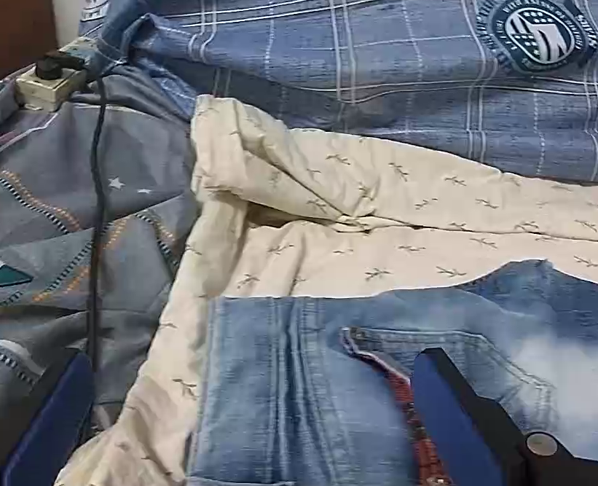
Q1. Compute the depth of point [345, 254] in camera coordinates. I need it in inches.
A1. Around 16.1 inches

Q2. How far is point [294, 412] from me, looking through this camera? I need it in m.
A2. Around 0.226 meters

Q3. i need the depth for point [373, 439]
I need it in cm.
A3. Around 21.0 centimeters

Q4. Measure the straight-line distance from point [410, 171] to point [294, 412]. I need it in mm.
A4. Around 322 millimeters

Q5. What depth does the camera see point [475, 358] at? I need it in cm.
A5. Around 26.3 centimeters

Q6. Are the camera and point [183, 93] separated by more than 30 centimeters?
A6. Yes

